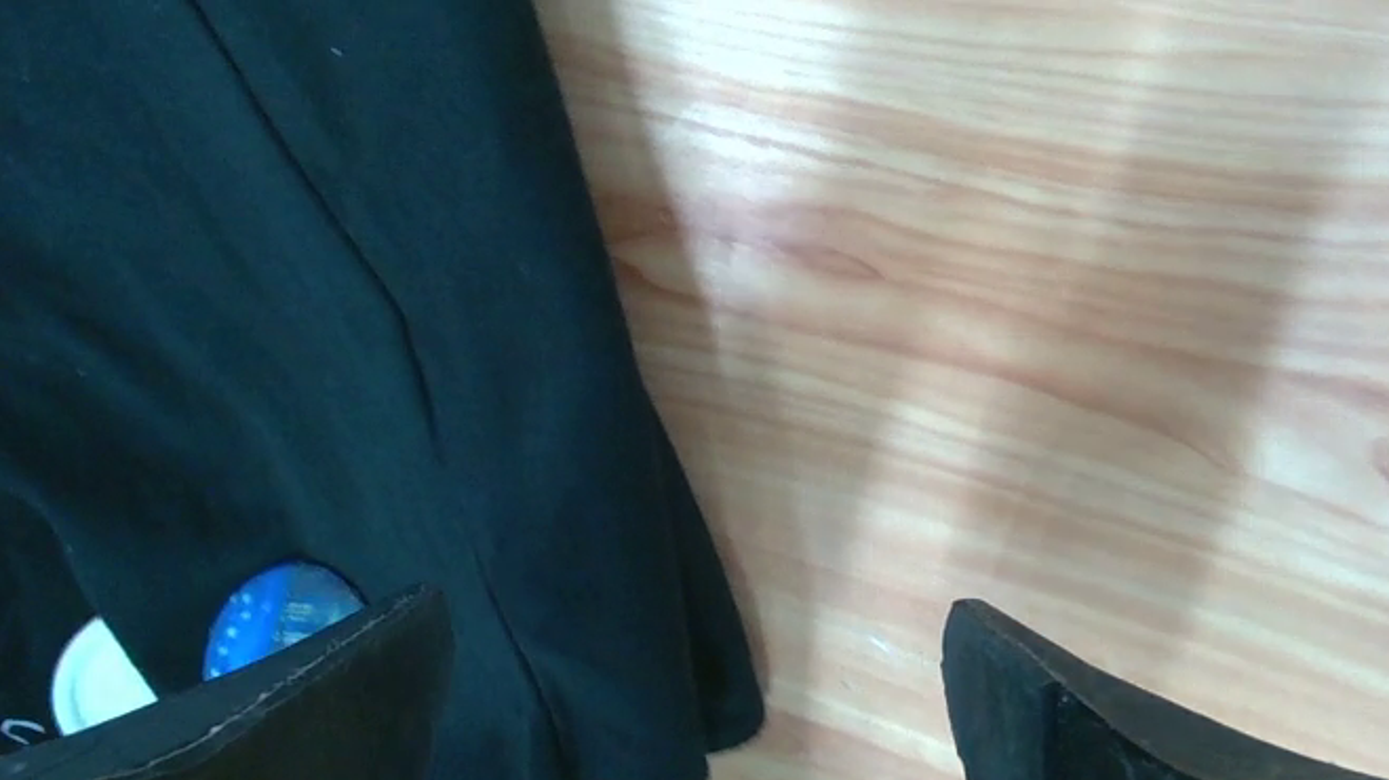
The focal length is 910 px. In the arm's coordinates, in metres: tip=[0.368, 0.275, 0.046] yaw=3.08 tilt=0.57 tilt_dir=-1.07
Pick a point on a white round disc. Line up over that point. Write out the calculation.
White round disc: pixel (98, 673)
Where the gripper would land: (747, 538)
Gap right in the picture ≈ -0.161 m
Gap up in the picture ≈ -0.050 m
Picture right, in the arm's axes = (cos(yaw), sin(yaw)) = (cos(3.08), sin(3.08)) = (-0.998, 0.062)
Picture up, in the arm's axes = (-sin(yaw), cos(yaw)) = (-0.062, -0.998)
Move = gap right · picture right + gap up · picture up = -0.161 · (-0.998, 0.062) + (-0.050) · (-0.062, -0.998) = (0.164, 0.040) m
New position = tip + move = (0.368, 0.275) + (0.164, 0.040) = (0.532, 0.315) m
Length of the move = √(0.164² + 0.040²) = 0.169 m
Already lined up (within 0.02 m)? 0.169 ≥ 0.02, so no
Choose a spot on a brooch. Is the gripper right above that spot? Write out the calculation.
Brooch: pixel (277, 610)
Where the gripper would land: (747, 538)
Gap right in the picture ≈ -0.108 m
Gap up in the picture ≈ -0.028 m
Picture right, in the arm's axes = (cos(yaw), sin(yaw)) = (cos(3.08), sin(3.08)) = (-0.998, 0.062)
Picture up, in the arm's axes = (-sin(yaw), cos(yaw)) = (-0.062, -0.998)
Move = gap right · picture right + gap up · picture up = -0.108 · (-0.998, 0.062) + (-0.028) · (-0.062, -0.998) = (0.110, 0.021) m
New position = tip + move = (0.368, 0.275) + (0.110, 0.021) = (0.478, 0.296) m
Length of the move = √(0.110² + 0.021²) = 0.112 m
Lined up (within 0.02 m)? 0.112 ≥ 0.02, so no
